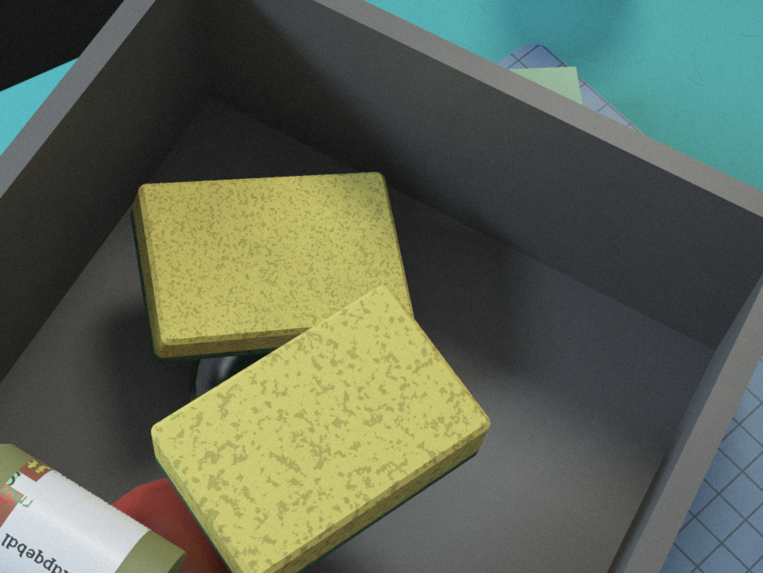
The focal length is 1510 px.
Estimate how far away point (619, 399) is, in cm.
69.8
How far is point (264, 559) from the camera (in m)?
0.540
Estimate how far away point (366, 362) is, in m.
0.573
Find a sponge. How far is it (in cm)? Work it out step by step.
Location: (259, 259)
Edge pixels: (139, 274), (399, 250)
Size in the image = √((399 - 139)² + (274 - 250)²) = 261 px
Actual size ≈ 11.5 cm
Depth = focal length · actual size / size in the image = 1510 · 11.5 / 261 = 66.5 cm
